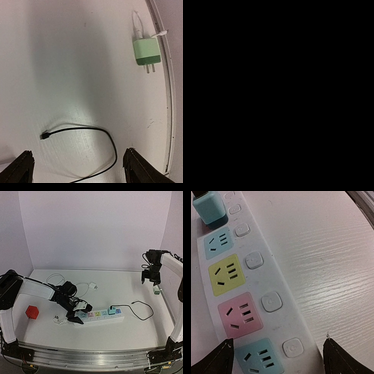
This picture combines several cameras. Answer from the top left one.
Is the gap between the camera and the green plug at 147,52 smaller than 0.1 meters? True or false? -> false
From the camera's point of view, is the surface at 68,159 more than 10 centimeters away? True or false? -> true
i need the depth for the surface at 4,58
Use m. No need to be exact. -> About 0.20 meters from the camera.
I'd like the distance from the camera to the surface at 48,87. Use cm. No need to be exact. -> It's about 22 centimeters away.
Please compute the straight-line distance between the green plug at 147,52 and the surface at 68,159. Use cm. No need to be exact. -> That's roughly 26 centimeters.
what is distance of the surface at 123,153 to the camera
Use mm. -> The depth is 260 millimeters.
